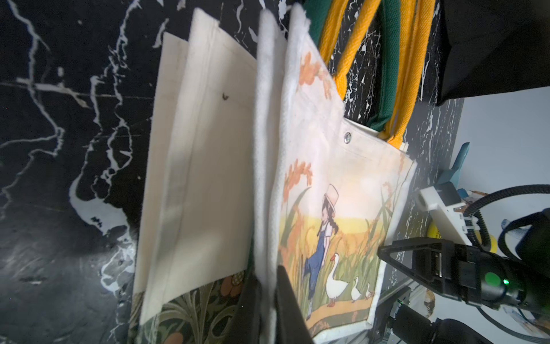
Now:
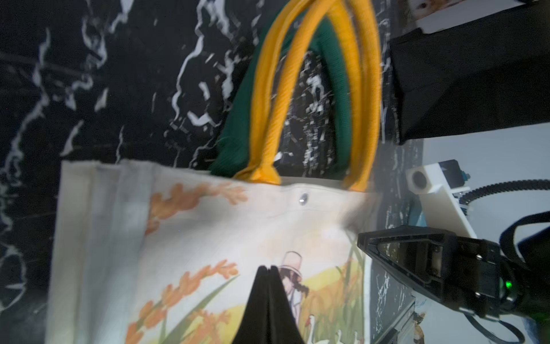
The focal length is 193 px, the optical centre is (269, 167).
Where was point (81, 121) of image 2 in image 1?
[167, 19]
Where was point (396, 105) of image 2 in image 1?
[439, 60]
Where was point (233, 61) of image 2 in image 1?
out of view
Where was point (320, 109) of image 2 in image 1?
[363, 49]
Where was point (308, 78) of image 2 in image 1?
[355, 12]
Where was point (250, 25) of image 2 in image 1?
out of view
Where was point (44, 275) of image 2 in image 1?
[144, 150]
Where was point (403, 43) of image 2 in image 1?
out of view
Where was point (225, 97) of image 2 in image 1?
[280, 18]
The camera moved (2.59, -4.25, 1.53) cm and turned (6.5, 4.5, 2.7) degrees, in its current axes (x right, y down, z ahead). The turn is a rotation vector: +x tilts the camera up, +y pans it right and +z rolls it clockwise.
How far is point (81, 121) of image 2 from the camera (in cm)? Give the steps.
Same point in image 1: (167, 19)
Lens distortion: small, but non-square pixels can throw off triangulation
Depth by eye ≈ 9.9 cm
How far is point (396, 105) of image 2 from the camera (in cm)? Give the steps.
Same point in image 1: (439, 60)
Lens distortion: small, but non-square pixels can throw off triangulation
Depth by eye ≈ 41.7 cm
